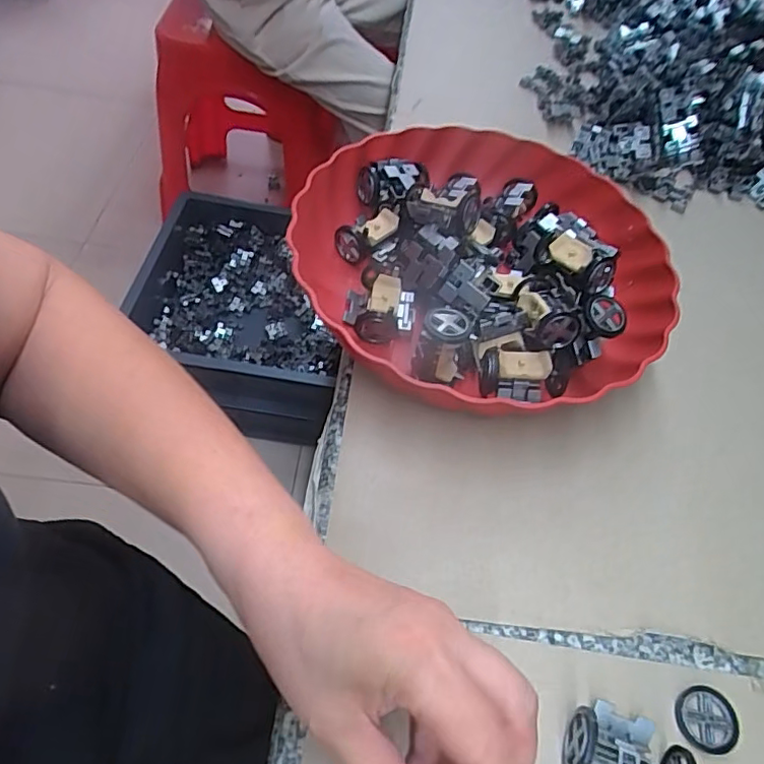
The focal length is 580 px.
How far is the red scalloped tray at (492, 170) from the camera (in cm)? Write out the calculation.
Edge pixels: (292, 273), (677, 273)
Physical size ≈ 26.3 cm
Size in the image = 677 - 292 = 385 px
Distance = focal length · physical size / size in the image = 580 · 26.3 / 385 = 39.6 cm
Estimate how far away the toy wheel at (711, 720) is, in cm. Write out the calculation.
Edge pixels: (707, 686), (707, 754)
Physical size ≈ 3.2 cm
Size in the image = 754 - 686 = 68 px
Distance = focal length · physical size / size in the image = 580 · 3.2 / 68 = 27.3 cm
